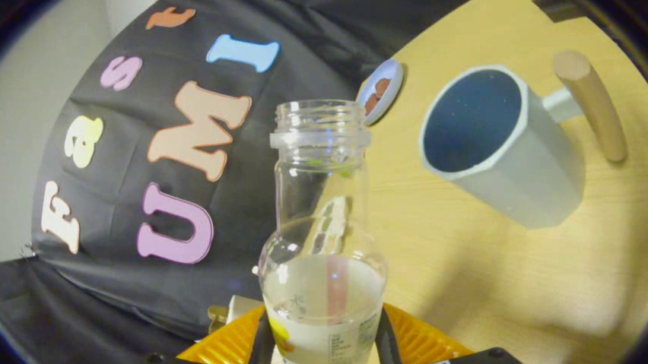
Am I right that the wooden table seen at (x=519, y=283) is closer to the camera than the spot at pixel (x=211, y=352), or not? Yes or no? No
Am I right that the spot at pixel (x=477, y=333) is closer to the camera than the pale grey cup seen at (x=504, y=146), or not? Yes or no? No
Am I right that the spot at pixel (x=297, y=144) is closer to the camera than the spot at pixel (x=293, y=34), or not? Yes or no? Yes
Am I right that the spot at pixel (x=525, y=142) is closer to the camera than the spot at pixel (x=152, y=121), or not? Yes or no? Yes
